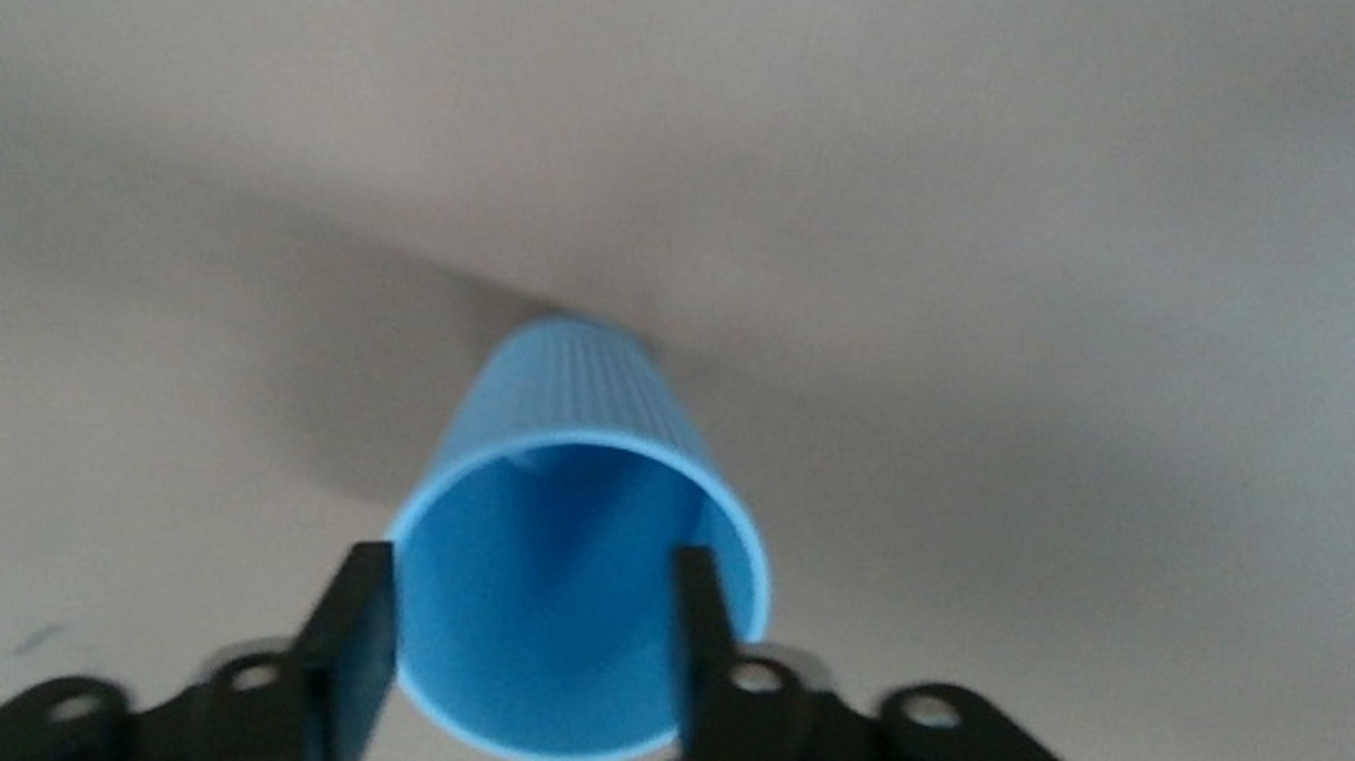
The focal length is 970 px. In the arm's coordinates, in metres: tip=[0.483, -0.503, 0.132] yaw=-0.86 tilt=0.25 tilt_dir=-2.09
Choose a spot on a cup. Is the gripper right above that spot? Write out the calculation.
Cup: pixel (577, 590)
Where the gripper would land: (515, 351)
Offset right in the image ≈ 0.013 m
Offset up in the image ≈ -0.045 m
Image right, in the arm's axes = (cos(yaw), sin(yaw)) = (cos(-0.86), sin(-0.86)) = (0.652, -0.758)
Image up, in the arm's axes = (-sin(yaw), cos(yaw)) = (0.758, 0.652)
Move = offset right · image right + offset up · image up = 0.013 · (0.652, -0.758) + (-0.045) · (0.758, 0.652) = (-0.026, -0.039) m
Goal = tip + move = (0.483, -0.503) + (-0.026, -0.039) = (0.457, -0.542) m
Length of the move = √((-0.026)² + (-0.039)²) = 0.047 m
Lined up (within 0.02 m)? 0.047 ≥ 0.02, so no
